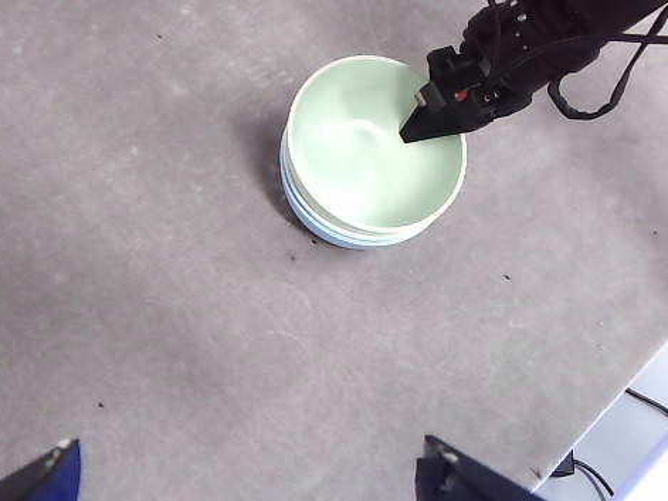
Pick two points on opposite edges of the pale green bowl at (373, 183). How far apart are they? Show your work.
Real size ≈ 14.9 cm
Opposite edges: (319, 71), (425, 228)
Size in pixels = √((425 − 319)² + (228 − 71)²) = 189 px
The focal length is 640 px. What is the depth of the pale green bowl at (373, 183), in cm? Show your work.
Depth = focal length × real size ÷ size in pixels = 640 × 14.9 ÷ 189 = 50.5 cm
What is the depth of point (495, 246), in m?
0.56
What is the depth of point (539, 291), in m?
0.55
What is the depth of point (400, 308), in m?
0.53
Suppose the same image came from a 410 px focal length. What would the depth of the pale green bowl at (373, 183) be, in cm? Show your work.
Depth = focal length × real size ÷ size in pixels = 410 × 14.9 ÷ 189 = 32.3 cm
